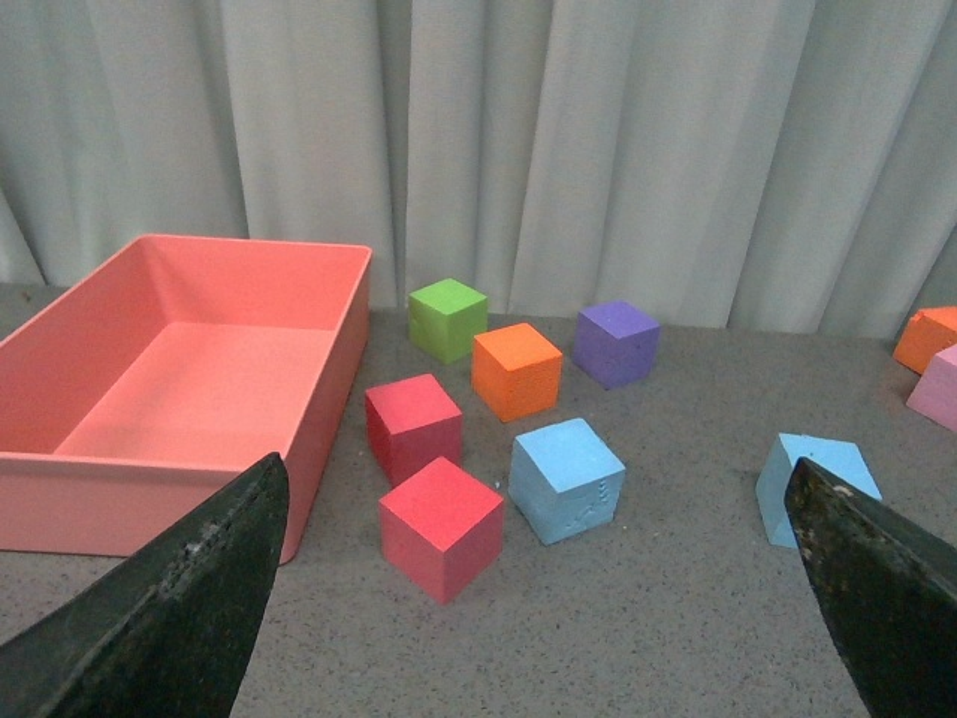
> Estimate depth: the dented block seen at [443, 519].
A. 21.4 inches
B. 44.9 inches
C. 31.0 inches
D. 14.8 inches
D
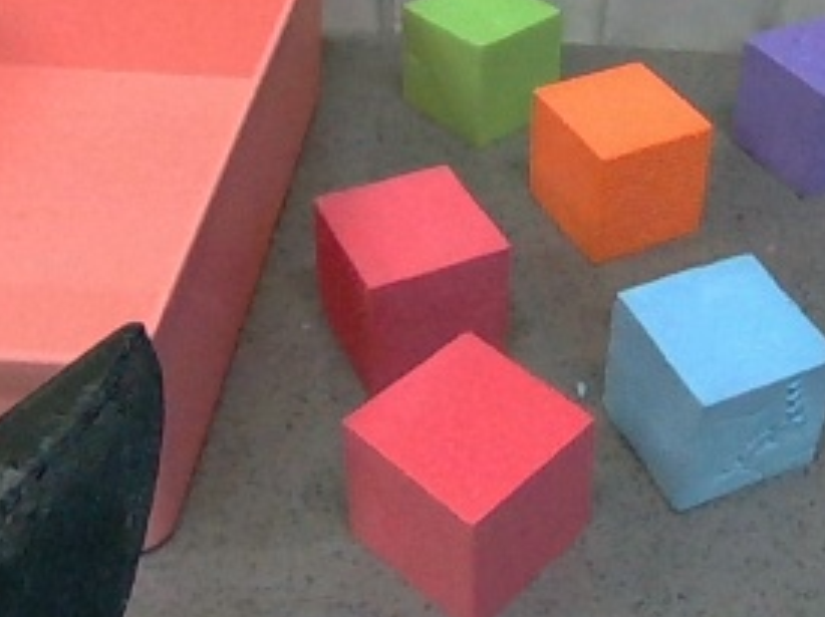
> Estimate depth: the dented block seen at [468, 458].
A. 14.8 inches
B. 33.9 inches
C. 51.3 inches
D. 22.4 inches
A
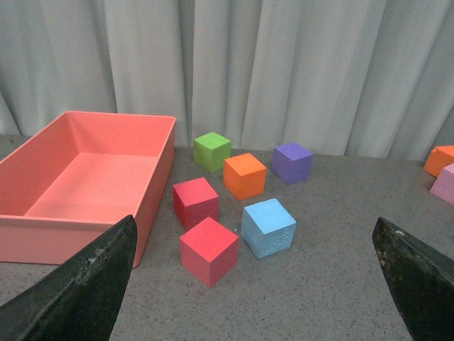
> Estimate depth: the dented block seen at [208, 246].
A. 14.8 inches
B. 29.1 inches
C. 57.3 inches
A
